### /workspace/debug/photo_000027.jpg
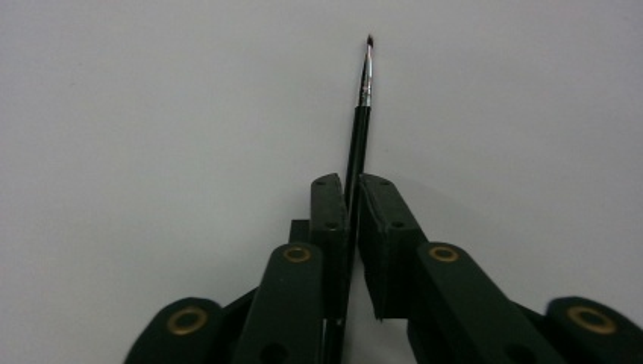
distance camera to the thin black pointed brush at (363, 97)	13.0 cm
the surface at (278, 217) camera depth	11.3 cm
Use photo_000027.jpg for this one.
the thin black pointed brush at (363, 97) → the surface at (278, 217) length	5.8 cm
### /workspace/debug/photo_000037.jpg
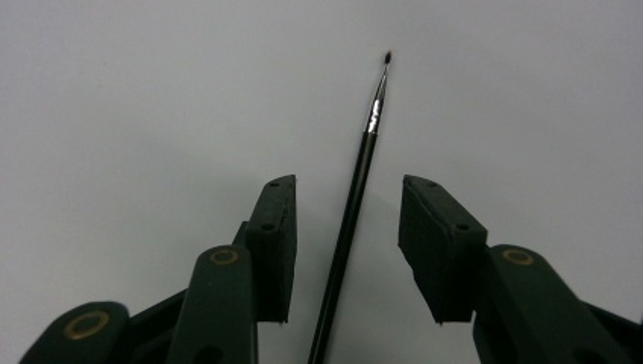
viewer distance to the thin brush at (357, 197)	13.6 cm
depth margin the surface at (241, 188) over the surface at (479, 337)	6.6 cm
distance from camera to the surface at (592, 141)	14.3 cm
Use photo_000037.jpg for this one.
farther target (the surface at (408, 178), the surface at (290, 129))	the surface at (290, 129)
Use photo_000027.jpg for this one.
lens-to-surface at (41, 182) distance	11.2 cm
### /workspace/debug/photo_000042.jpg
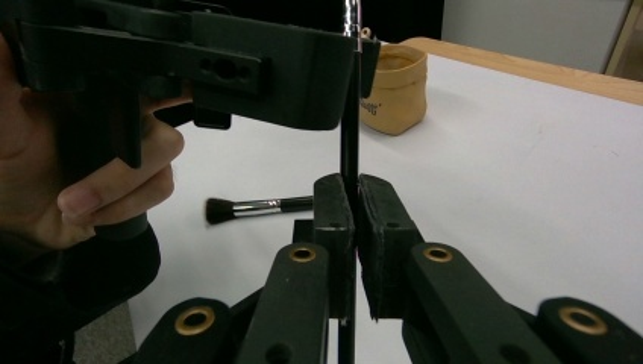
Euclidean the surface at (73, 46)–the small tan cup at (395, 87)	29.8 cm
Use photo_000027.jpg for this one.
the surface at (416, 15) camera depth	14.7 cm
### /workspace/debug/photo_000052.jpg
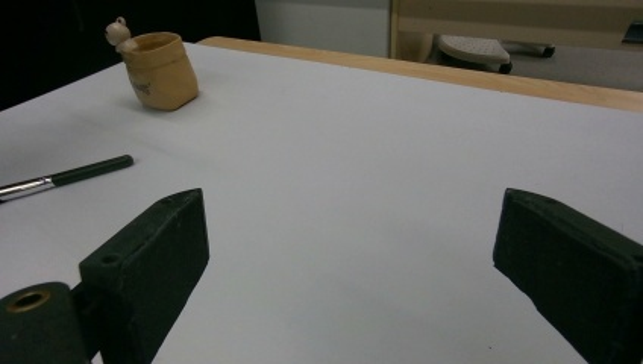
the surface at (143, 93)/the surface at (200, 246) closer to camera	the surface at (200, 246)
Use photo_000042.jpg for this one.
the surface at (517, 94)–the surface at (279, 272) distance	42.5 cm
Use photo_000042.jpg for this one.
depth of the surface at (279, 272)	6.3 cm
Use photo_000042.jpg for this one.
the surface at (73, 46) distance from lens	7.6 cm
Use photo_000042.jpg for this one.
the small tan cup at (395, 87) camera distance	33.5 cm
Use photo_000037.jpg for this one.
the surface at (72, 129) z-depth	13.5 cm
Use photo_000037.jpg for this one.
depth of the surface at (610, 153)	14.3 cm
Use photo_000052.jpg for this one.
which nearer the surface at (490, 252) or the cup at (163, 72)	the surface at (490, 252)
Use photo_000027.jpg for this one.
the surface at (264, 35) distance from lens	13.9 cm
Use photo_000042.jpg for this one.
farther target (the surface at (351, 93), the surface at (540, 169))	the surface at (540, 169)
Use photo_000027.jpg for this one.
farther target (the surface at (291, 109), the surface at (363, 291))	the surface at (291, 109)
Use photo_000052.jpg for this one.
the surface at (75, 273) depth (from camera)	24.0 cm
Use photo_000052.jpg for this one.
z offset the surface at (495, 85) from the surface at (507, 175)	15.7 cm
